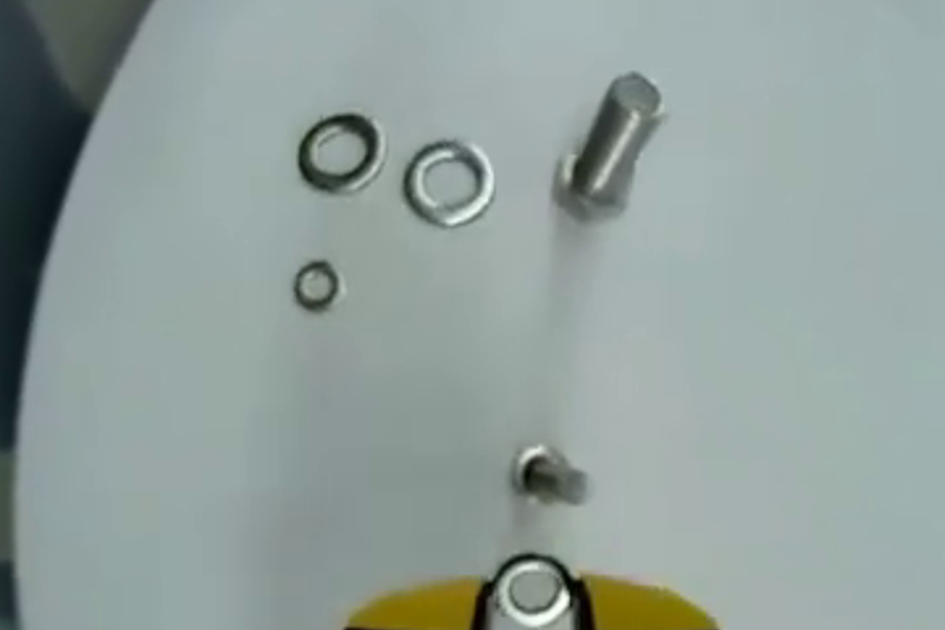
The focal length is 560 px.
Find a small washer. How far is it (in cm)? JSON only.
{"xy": [439, 153], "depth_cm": 21.2}
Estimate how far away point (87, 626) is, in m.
0.161
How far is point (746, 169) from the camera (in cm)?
22.9
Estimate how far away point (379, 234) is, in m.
0.205
